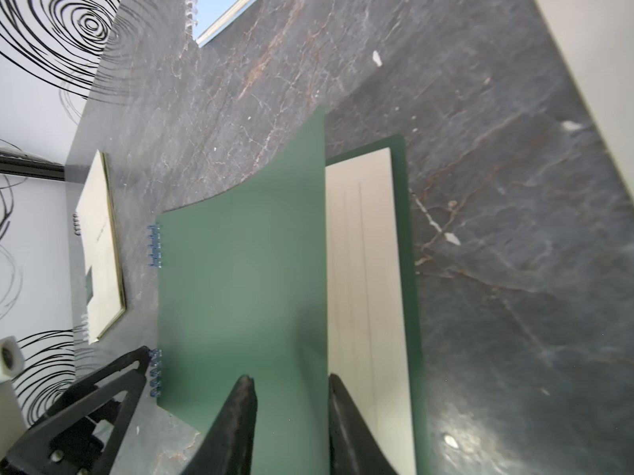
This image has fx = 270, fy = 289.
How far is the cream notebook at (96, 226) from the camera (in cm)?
44.7
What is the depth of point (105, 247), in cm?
42.0
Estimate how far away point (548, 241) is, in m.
0.091
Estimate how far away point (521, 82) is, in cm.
9.6
